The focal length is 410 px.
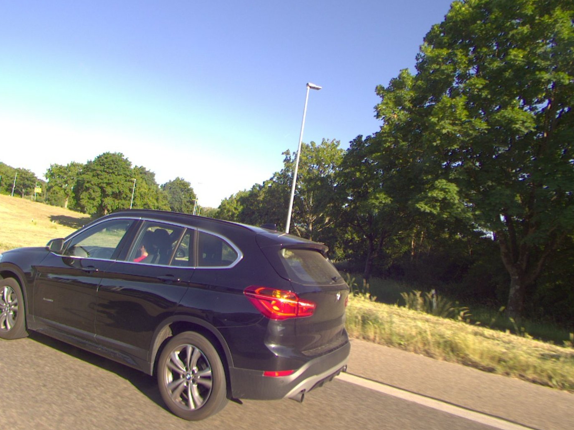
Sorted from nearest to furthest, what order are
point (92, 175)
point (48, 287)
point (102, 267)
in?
point (102, 267)
point (48, 287)
point (92, 175)

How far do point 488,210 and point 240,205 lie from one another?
3939cm

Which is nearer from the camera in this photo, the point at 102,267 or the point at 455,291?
the point at 102,267

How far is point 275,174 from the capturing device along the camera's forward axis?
42877 millimetres

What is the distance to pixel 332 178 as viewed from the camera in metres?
32.2

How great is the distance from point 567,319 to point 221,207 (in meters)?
57.6

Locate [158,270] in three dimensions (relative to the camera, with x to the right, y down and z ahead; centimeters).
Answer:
(-114, 48, 353)

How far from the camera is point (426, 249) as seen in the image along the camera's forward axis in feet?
146

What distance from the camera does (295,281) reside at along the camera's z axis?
2.98 m

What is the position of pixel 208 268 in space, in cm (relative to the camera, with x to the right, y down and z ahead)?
(-70, 46, 361)

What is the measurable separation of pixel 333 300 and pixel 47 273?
299 cm

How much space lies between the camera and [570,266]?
23.2 meters

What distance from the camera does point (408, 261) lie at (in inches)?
1507

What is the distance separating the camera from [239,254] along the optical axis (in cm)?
316

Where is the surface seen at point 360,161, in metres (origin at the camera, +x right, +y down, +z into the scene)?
(5.39, -3.74, 30.94)

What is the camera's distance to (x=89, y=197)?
7225 cm

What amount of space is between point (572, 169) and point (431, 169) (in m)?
5.25

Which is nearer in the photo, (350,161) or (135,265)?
(135,265)

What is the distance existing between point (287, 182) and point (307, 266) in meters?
36.5

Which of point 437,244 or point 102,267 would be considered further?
point 437,244

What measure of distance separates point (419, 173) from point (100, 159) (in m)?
61.1

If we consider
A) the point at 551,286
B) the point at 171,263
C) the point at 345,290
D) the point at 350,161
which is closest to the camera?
the point at 345,290

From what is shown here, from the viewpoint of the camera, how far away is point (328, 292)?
9.54ft
